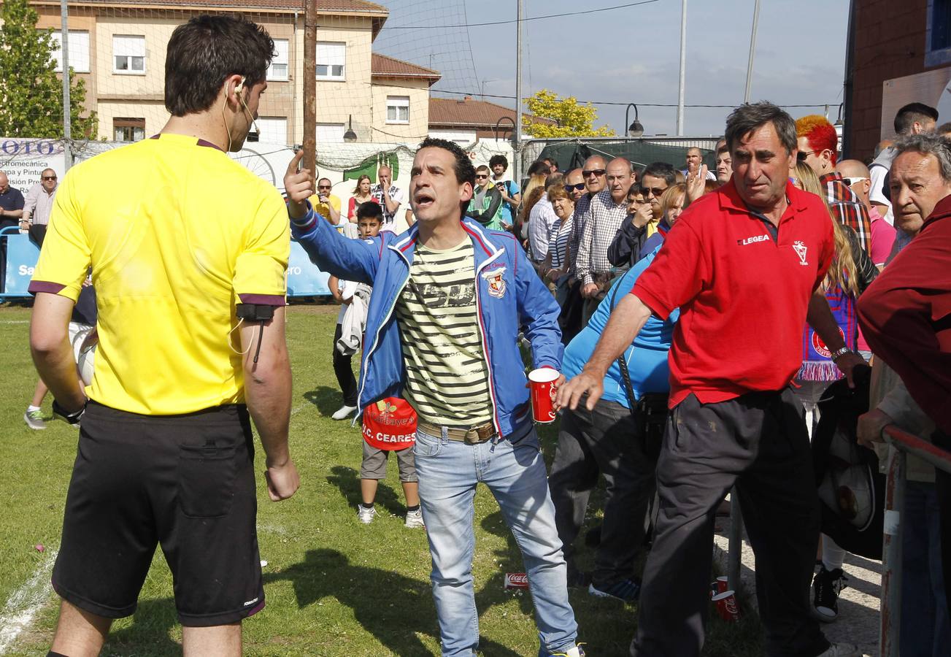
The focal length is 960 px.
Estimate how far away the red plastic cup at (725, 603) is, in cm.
463.7
